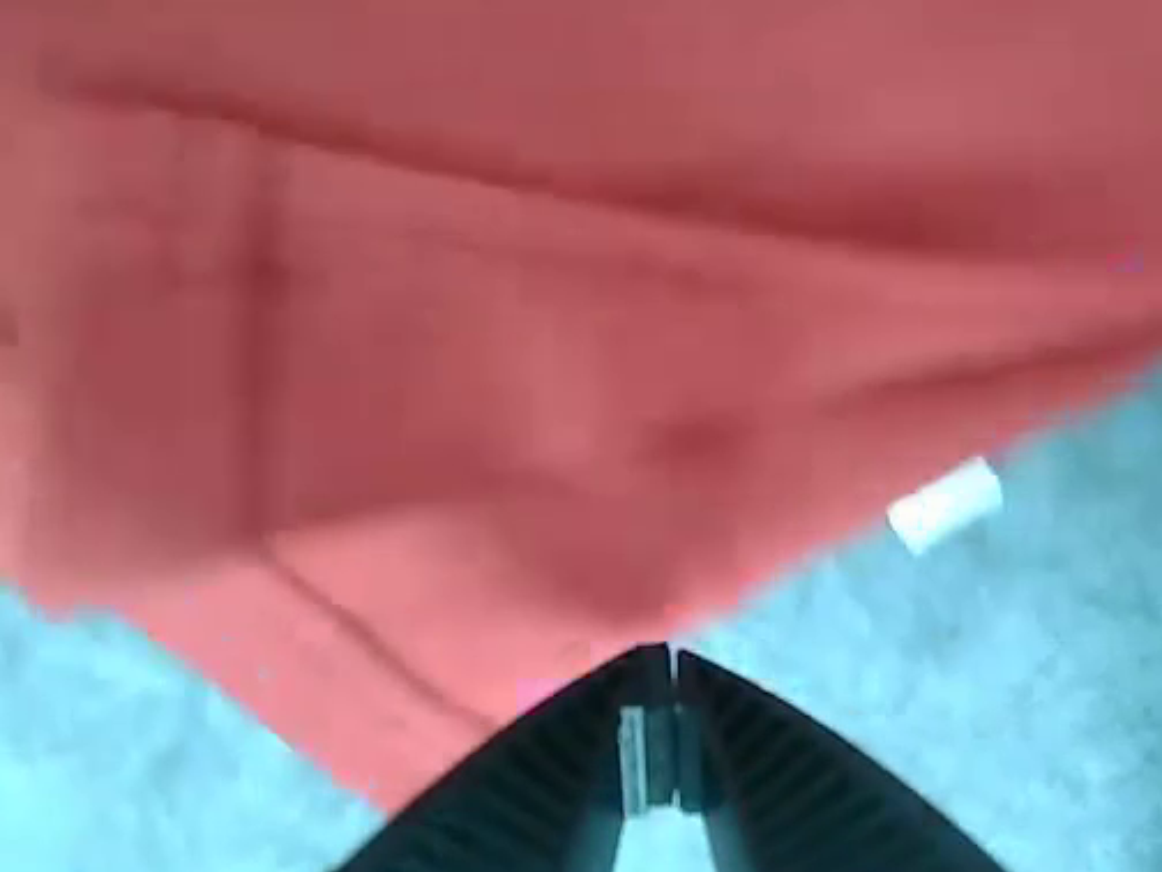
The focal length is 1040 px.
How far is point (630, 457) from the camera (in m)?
0.126
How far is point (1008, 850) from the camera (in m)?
0.197
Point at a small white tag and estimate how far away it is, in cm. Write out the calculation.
Position in the image: (964, 494)
Opposite edges: (898, 533), (996, 478)
Size in the image = √((996 - 898)² + (533 - 478)²) = 112 px
True size ≈ 1.6 cm
Distance = focal length · true size / size in the image = 1040 · 1.6 / 112 = 14.9 cm
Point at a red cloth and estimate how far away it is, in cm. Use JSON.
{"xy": [485, 298], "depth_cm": 11.0}
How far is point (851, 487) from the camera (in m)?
0.138
